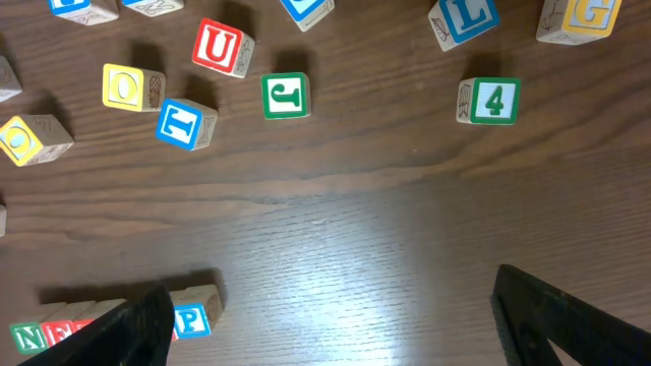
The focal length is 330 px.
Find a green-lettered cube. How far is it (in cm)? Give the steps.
Position in the image: (286, 86)
Edge pixels: (262, 97), (310, 94)
Span in pixels = √((310 - 262)² + (97 - 94)²) = 48 px
Actual span ≈ 3.3 cm
Distance = focal length · actual span / span in pixels = 330 · 3.3 / 48 = 22.7 cm
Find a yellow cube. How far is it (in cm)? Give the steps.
Position in the image: (134, 85)
Edge pixels: (130, 110), (136, 68)
Span in pixels = √((136 - 130)² + (110 - 68)²) = 42 px
Actual span ≈ 3.0 cm
Distance = focal length · actual span / span in pixels = 330 · 3.0 / 42 = 23.6 cm
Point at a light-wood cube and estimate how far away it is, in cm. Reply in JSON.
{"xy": [577, 20], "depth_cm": 20.3}
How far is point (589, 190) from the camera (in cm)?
25.4
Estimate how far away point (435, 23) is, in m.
0.227
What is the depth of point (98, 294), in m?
0.309
